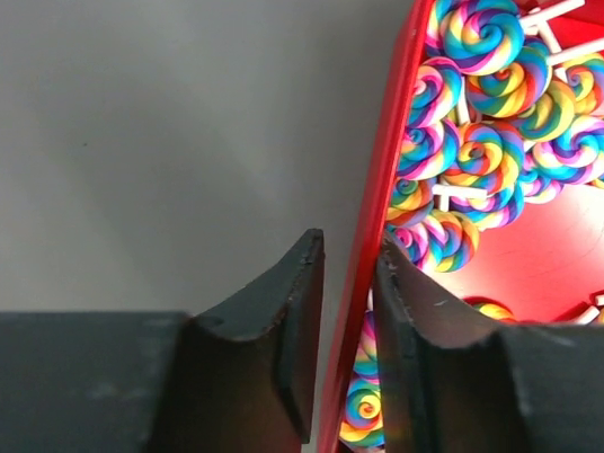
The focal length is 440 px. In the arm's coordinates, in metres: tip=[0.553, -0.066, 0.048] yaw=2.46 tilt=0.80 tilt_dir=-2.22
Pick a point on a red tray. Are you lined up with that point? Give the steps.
Red tray: pixel (570, 249)
Spot straight below the gripper: (348, 228)
Gap right in the picture: about 0.085 m
Gap up in the picture: about -0.008 m
Picture right, in the arm's axes = (cos(yaw), sin(yaw)) = (cos(2.46), sin(2.46)) = (-0.777, 0.630)
Picture up, in the arm's axes = (-sin(yaw), cos(yaw)) = (-0.630, -0.777)
Move = gap right * picture right + gap up * picture up = 0.085 * (-0.777, 0.630) + (-0.008) * (-0.630, -0.777) = (-0.061, 0.060) m
New position = tip + move = (0.553, -0.066) + (-0.061, 0.060) = (0.492, -0.006) m
Distance to move = sqrt((-0.061)^2 + 0.060^2) = 0.086 m
Lined up (within 0.02 m)? 0.086 >= 0.02, so no
